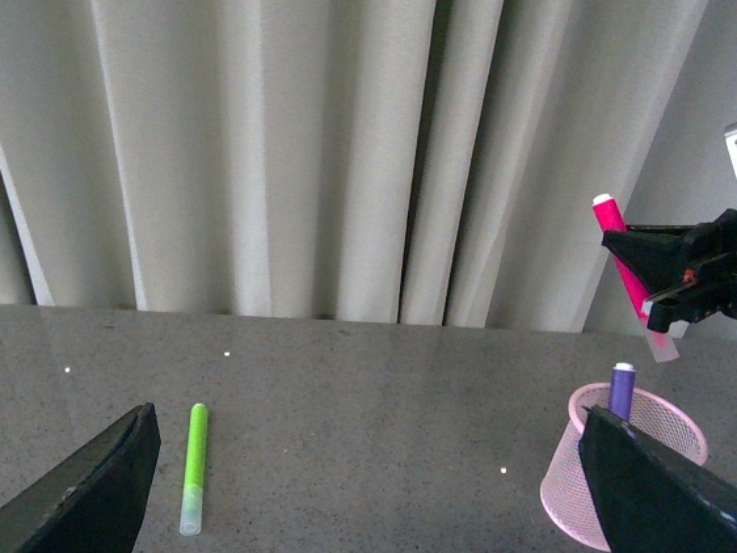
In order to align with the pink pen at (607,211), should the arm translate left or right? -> Right.
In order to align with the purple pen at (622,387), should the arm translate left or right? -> Right.
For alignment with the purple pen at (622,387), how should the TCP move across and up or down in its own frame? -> Right 0.218 meters, down 0.169 meters.
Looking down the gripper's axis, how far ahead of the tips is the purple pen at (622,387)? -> ~0.231 meters.
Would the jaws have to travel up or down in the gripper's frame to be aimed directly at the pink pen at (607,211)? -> Down.
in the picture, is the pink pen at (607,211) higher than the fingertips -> Yes.
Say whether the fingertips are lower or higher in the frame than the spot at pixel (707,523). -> Higher.
